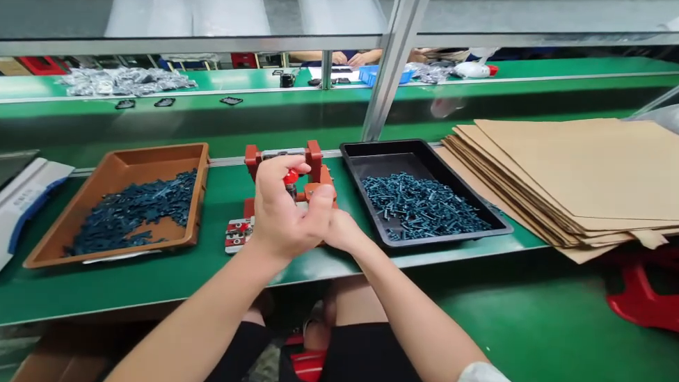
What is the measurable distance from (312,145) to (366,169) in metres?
0.43

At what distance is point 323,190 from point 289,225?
0.172 feet

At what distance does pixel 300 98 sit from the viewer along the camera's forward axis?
3.469ft

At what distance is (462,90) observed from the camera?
1.44 meters

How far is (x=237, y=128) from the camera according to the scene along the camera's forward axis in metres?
0.85

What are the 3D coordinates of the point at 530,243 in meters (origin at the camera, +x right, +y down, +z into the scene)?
(0.388, 0.139, 0.508)

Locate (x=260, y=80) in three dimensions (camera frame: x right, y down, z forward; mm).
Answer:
(-1249, -2324, 3124)

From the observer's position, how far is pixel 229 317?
9.35 inches

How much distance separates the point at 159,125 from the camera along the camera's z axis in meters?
0.72

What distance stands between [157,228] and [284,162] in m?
0.45

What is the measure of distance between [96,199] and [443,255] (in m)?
0.77

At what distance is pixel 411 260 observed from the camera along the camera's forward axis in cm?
45.9

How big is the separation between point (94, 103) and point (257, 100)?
722 millimetres

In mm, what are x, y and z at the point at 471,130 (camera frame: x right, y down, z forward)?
(396, -246, 687)

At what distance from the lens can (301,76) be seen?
3.798ft

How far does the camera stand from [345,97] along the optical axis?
1.12 m

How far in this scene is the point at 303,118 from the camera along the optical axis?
3.477ft
